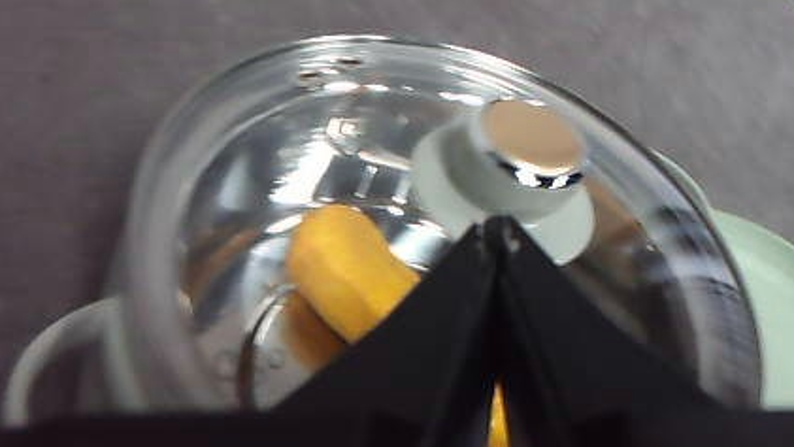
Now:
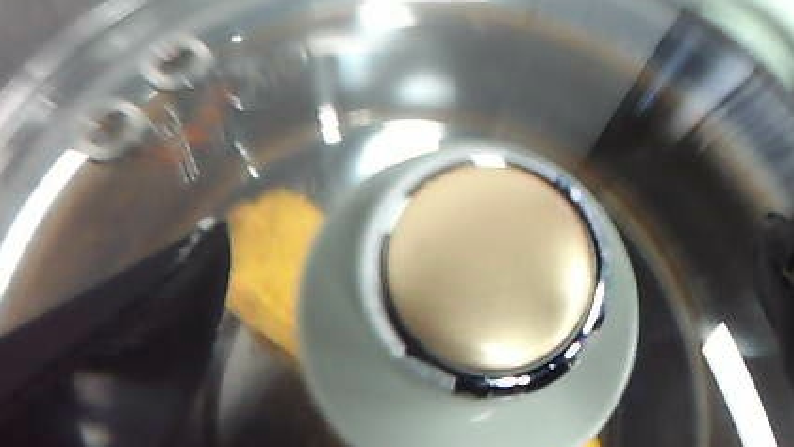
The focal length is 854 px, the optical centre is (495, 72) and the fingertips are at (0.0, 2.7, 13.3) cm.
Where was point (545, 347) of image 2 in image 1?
[550, 172]
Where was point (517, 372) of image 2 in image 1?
[534, 175]
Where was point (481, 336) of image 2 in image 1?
[521, 158]
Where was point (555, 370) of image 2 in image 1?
[553, 183]
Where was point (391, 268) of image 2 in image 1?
[484, 120]
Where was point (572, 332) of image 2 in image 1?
[563, 171]
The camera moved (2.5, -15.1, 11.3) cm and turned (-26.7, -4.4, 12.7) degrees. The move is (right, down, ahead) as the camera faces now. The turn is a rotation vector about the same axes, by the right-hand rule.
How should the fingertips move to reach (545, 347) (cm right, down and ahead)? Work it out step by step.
Same point in image 1: (550, 172)
Lens distortion: small
Without the rotation = (550, 172) rotated by (26.7, 4.4, -12.7) degrees = (598, -261)
Disparity in y = -261 - 347 = -608 px
Pixels from centre = -261 - 72 = -333 px
Depth = (focal length * move down - pixels from centre * move ahead) / disparity = (854 * (-15.1) - (-333) * 11.3) / (-608) = (-12895.4 - (-3762.9)) / (-608) = -9132.5 / (-608) = 15.0 cm
Right of the camera = (x - centre x) * depth / focal length = (545 - 495) * 15.0 / 854 = 0.9 cm
Down from the camera = (y - centre y) * depth / focal length = (347 - 72) * 15.0 / 854 = 4.8 cm
Offset = (right, down, depth) - fingertips = (0.9, 4.8, 15.0) - (0.0, 2.7, 13.3) = (0.9, 2.1, 1.7) cm
Would closing now pinch that exact spot? no
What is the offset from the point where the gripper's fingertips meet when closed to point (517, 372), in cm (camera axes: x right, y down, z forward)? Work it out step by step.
Same point in image 1: (534, 175)
Lens distortion: small
Without the rotation = (534, 175) rotated by (26.7, 4.4, -12.7) degrees = (581, -253)
Disparity in y = -253 - 372 = -625 px
Pixels from centre = -253 - 72 = -325 px
Depth = (focal length * move down - pixels from centre * move ahead) / disparity = (854 * (-15.1) - (-325) * 11.3) / (-625) = (-12895.4 - (-3672.5)) / (-625) = -9222.9 / (-625) = 14.8 cm
Right of the camera = (x - centre x) * depth / focal length = (517 - 495) * 14.8 / 854 = 0.4 cm
Down from the camera = (y - centre y) * depth / focal length = (372 - 72) * 14.8 / 854 = 5.2 cm
Offset = (right, down, depth) - fingertips = (0.4, 5.2, 14.8) - (0.0, 2.7, 13.3) = (0.4, 2.5, 1.5) cm
Would closing now pinch that exact spot? no
